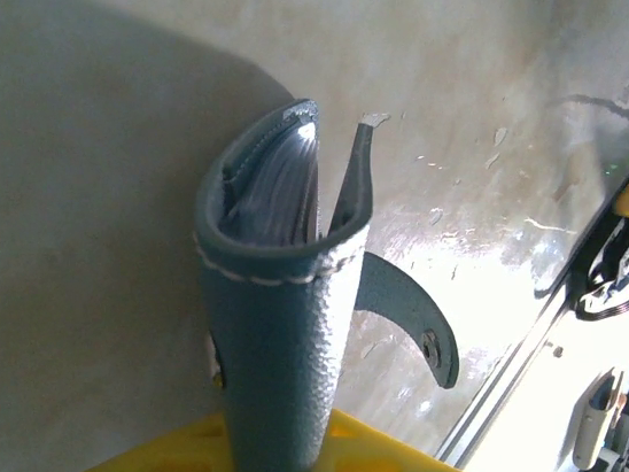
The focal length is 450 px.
whats the distance gripper tips -> the card holder located at (274,335)
Answer in inches. A rough figure will do. Reply in plain English.
Distance from the fingertips to the card holder located at (274,335): 2 in.
